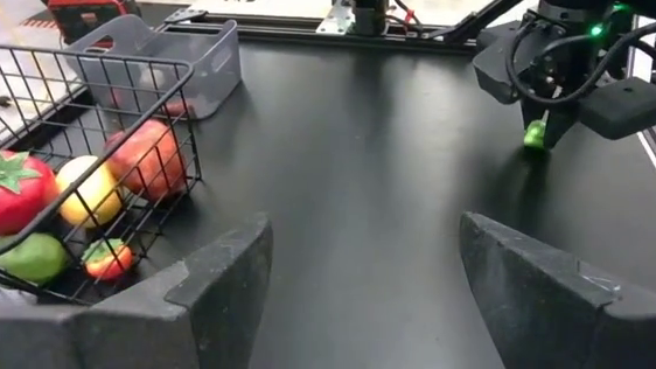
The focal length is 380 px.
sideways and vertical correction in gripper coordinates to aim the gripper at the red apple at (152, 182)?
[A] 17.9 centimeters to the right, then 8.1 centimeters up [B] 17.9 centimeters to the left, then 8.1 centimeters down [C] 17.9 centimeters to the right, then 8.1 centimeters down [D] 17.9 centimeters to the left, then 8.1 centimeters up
[B]
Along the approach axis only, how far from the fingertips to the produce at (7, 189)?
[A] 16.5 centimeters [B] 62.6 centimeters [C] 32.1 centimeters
[A]
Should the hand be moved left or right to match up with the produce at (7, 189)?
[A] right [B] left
[B]
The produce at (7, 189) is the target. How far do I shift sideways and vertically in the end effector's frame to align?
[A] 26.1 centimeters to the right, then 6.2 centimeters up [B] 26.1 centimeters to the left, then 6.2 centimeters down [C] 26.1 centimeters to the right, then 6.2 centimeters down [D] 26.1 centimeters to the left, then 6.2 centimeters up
[B]
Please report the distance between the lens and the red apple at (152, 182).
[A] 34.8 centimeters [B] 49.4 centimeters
[A]
